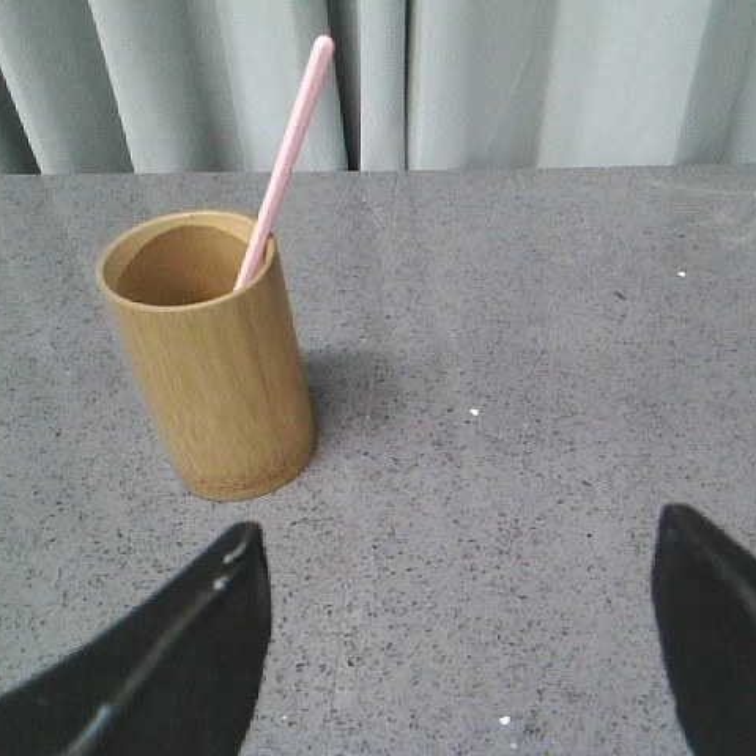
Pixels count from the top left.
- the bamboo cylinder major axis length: 14.9 centimeters.
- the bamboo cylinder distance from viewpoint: 33.9 centimeters.
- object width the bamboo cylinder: 7.5 centimeters.
